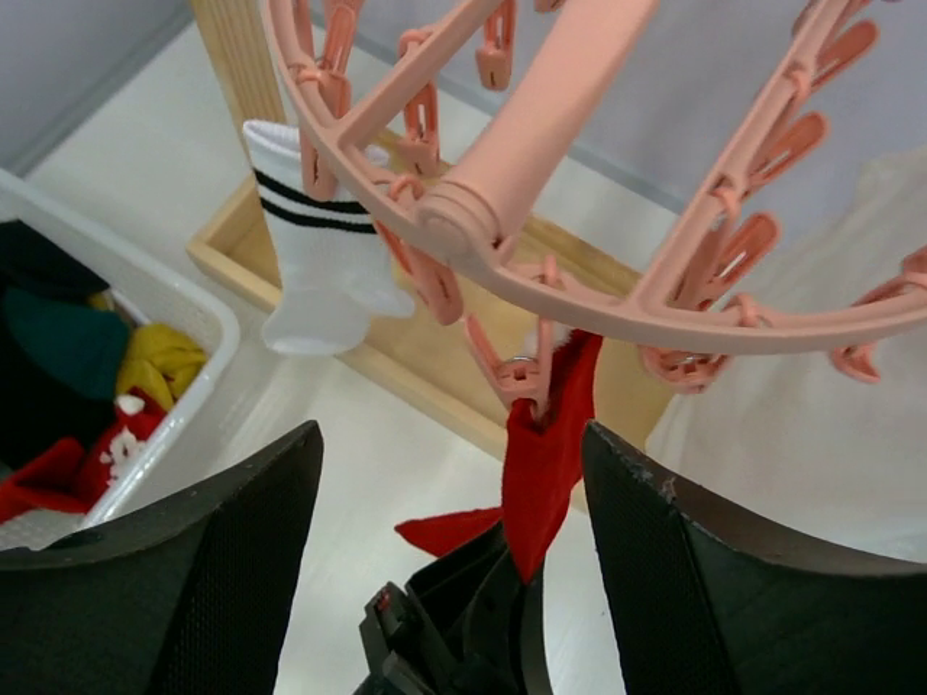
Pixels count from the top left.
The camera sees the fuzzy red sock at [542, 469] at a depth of 0.22 m.
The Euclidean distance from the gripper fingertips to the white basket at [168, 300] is 0.45 m.
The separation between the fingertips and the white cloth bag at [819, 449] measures 0.29 m.
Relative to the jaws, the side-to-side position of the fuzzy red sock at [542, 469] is 0.03 m right.
